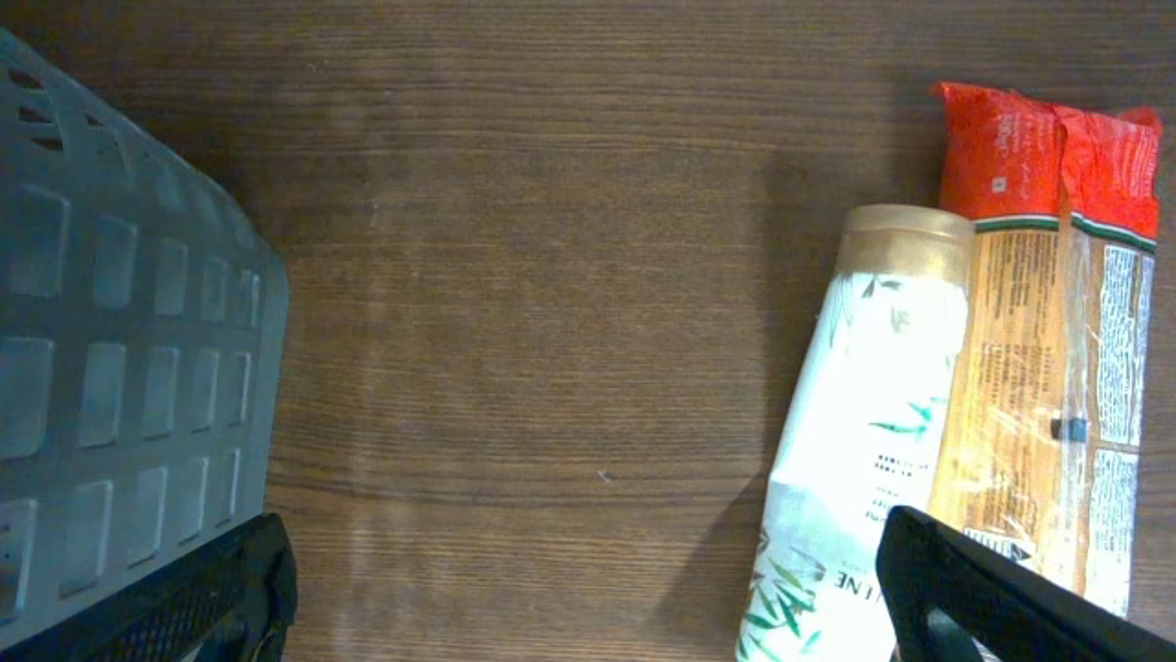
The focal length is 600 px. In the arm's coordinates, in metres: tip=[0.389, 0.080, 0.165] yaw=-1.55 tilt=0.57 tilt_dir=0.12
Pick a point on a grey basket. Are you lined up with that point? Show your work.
Grey basket: pixel (144, 291)
Spot straight below the gripper: (611, 450)
Gap right in the picture ≈ -0.131 m
Gap up in the picture ≈ 0.053 m
Picture right, in the arm's axes = (cos(yaw), sin(yaw)) = (cos(-1.55), sin(-1.55)) = (0.021, -1.000)
Picture up, in the arm's axes = (-sin(yaw), cos(yaw)) = (1.000, 0.021)
Move = gap right × picture right + gap up × picture up = -0.131 × (0.021, -1.000) + 0.053 × (1.000, 0.021) = (0.050, 0.132) m
Goal = tip + move = (0.389, 0.080) + (0.050, 0.132) = (0.439, 0.212) m
Distance to move = √(0.050² + 0.132²) = 0.141 m
Lined up (within 0.02 m)? 0.141 ≥ 0.02, so no
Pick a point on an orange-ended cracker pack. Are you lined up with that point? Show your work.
Orange-ended cracker pack: pixel (1051, 164)
Spot straight below the gripper: (611, 450)
Gap right in the picture ≈ 0.171 m
Gap up in the picture ≈ 0.114 m
Picture right, in the arm's axes = (cos(yaw), sin(yaw)) = (cos(-1.55), sin(-1.55)) = (0.021, -1.000)
Picture up, in the arm's axes = (-sin(yaw), cos(yaw)) = (1.000, 0.021)
Move = gap right × picture right + gap up × picture up = 0.171 × (0.021, -1.000) + 0.114 × (1.000, 0.021) = (0.118, -0.169) m
Goal = tip + move = (0.389, 0.080) + (0.118, -0.169) = (0.507, -0.089) m
Distance to move = √(0.118² + (-0.169)²) = 0.206 m
Lined up (within 0.02 m)? 0.206 ≥ 0.02, so no
